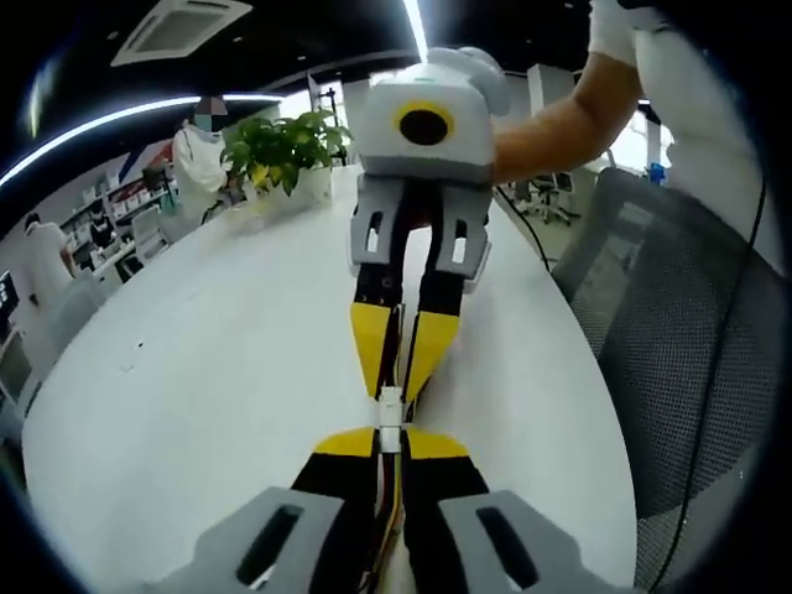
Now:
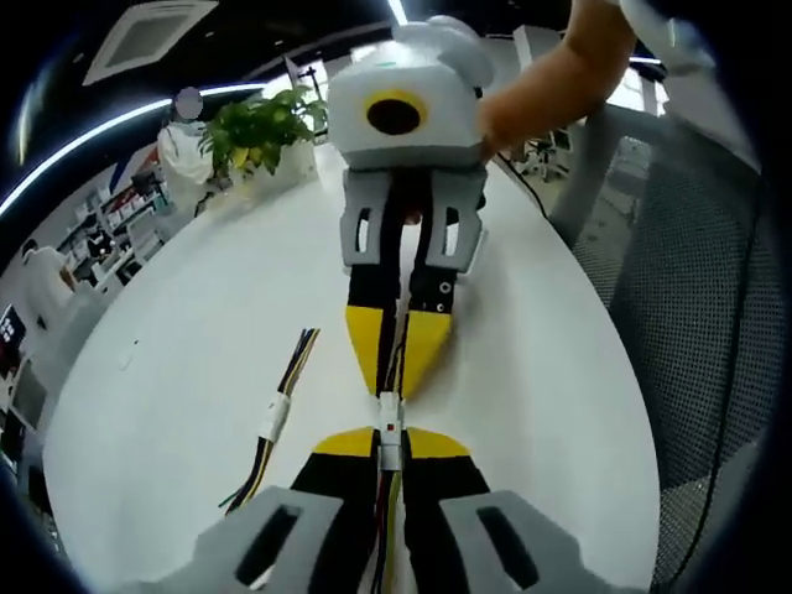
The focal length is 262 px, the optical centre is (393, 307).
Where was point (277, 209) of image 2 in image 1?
[290, 230]
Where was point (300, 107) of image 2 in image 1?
[322, 131]
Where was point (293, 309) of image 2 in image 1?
[309, 328]
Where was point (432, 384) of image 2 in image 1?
[434, 402]
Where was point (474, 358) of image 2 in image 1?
[470, 383]
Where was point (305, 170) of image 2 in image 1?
[320, 195]
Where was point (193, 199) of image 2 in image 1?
[202, 205]
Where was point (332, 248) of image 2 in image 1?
[345, 275]
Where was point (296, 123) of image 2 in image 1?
[316, 147]
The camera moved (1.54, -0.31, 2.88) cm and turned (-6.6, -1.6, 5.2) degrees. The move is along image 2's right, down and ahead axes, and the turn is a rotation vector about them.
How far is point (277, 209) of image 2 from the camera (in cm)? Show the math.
Same point in image 1: (290, 230)
Lens distortion: too large to triangulate
Estimated depth ≈ 50.6 cm
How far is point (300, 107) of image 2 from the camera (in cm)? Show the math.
Same point in image 1: (322, 131)
Lens distortion: too large to triangulate
Estimated depth ≈ 51.3 cm
